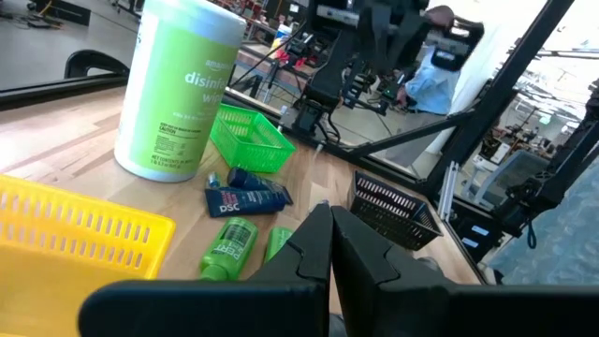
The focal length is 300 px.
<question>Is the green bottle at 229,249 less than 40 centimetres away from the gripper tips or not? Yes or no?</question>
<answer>yes</answer>
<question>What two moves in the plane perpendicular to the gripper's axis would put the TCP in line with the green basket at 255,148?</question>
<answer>left 8.5 centimetres / down 7.5 centimetres</answer>
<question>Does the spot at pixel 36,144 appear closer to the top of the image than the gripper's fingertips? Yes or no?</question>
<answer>yes</answer>
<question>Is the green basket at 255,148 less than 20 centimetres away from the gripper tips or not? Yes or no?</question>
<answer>no</answer>
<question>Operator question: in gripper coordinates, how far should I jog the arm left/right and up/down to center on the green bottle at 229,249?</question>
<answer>left 8.2 centimetres / down 12.0 centimetres</answer>
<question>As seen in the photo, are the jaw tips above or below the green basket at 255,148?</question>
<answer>below</answer>
